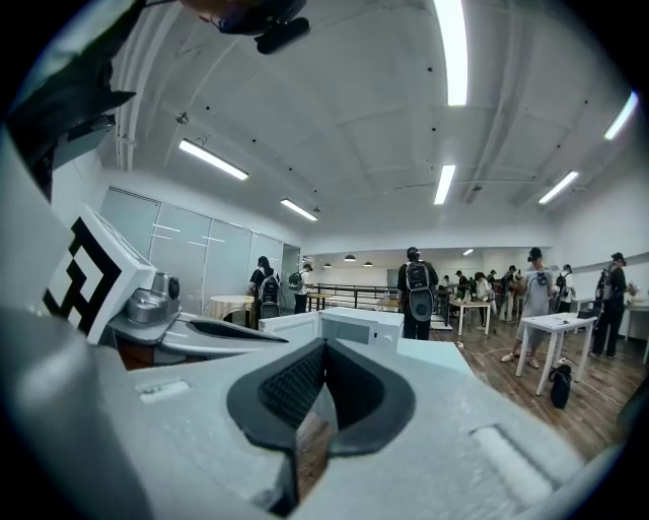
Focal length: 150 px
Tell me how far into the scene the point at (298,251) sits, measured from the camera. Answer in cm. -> It's roughly 542.2 cm from the lens.
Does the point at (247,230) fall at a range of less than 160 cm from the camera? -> nope
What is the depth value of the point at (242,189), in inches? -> That's 134.9 in.
